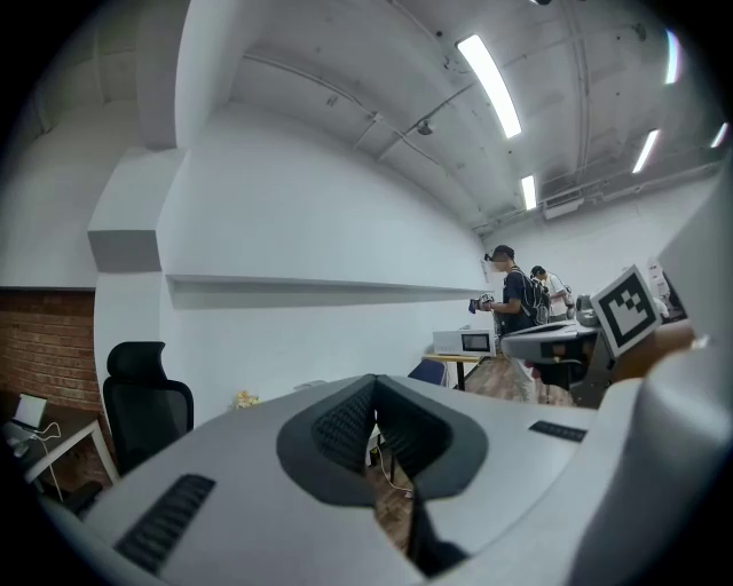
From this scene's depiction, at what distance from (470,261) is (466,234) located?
0.70m

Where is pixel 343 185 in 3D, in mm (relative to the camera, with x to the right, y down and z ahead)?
(-208, -908, 1319)

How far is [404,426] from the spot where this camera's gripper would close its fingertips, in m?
0.04

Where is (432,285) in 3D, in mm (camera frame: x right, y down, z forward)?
(719, -82, 1851)

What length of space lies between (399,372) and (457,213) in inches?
125.43

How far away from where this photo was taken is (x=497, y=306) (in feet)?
4.14

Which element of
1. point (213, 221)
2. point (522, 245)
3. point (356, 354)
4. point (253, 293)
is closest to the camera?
point (213, 221)

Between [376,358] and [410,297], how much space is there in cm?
76.8

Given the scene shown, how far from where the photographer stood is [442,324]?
2.13m

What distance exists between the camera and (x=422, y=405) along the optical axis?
7.1cm

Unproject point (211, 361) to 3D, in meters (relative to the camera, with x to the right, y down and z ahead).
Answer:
(-0.831, 0.364, 0.698)

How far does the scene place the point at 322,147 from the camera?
49.77 inches

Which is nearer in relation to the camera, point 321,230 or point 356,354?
point 321,230

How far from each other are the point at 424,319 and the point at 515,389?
1.53 m

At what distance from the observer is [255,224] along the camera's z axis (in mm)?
840

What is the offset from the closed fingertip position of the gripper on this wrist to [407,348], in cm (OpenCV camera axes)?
(38.0, 49.3, 151.8)

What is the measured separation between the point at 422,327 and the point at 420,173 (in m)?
2.07

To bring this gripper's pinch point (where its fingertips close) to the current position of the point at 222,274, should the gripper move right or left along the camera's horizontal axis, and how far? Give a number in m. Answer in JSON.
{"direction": "left", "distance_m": 0.719}

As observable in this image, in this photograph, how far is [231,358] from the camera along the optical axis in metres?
0.77

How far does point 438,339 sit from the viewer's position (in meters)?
1.63

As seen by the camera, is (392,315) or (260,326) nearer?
(260,326)

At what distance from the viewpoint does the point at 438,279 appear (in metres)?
1.97

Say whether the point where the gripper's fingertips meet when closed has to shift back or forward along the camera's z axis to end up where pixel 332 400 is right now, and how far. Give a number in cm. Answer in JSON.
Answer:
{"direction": "back", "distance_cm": 3.2}

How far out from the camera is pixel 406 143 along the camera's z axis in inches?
62.63

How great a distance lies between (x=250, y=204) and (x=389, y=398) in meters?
1.17

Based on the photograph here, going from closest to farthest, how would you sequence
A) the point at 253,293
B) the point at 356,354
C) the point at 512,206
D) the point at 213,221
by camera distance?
the point at 213,221, the point at 253,293, the point at 356,354, the point at 512,206

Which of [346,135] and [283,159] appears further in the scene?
[346,135]
